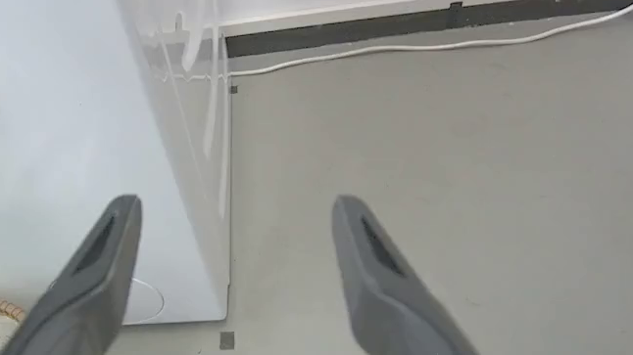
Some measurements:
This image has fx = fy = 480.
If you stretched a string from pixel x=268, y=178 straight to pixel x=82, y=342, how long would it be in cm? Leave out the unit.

61.6

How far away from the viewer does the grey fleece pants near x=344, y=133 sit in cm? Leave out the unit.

grey fleece pants not found

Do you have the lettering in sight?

no

